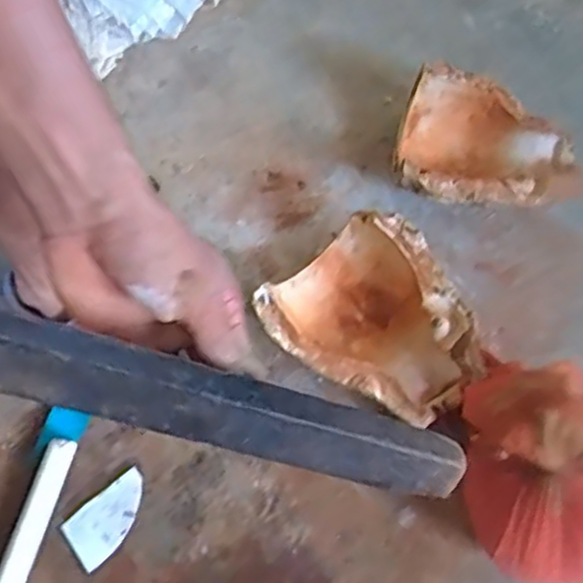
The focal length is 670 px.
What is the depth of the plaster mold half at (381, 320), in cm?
72.8
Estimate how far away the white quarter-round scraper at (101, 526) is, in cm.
65.1
